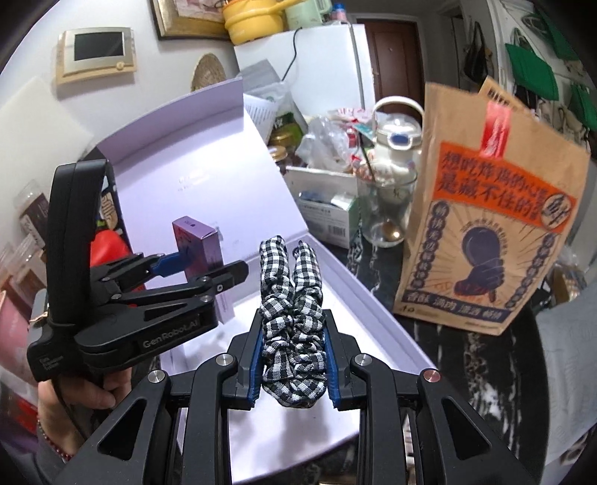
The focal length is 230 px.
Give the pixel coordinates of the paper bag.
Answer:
[493,224]

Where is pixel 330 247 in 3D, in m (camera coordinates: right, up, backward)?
(0.055, 0.011, -0.348)

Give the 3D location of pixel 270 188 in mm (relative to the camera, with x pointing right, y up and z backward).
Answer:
(-30, 84, -284)

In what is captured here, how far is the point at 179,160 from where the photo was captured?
26.5 centimetres

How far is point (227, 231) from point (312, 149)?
0.20m

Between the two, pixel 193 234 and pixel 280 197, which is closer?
pixel 193 234

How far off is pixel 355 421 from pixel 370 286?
16.8 centimetres

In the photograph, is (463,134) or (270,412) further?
(270,412)

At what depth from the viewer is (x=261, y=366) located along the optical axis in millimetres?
81

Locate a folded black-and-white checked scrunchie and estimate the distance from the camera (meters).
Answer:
(293, 298), 0.105 meters

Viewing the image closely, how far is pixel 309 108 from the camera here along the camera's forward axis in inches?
29.36

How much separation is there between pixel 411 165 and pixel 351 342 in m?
0.32

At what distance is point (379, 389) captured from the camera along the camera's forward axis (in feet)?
0.19

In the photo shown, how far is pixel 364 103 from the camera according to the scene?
703 mm

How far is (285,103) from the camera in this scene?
41.0cm

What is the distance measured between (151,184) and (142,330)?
0.24m

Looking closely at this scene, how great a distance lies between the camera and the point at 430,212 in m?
0.15

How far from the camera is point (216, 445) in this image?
0.130ft

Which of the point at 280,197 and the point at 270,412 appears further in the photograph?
the point at 280,197
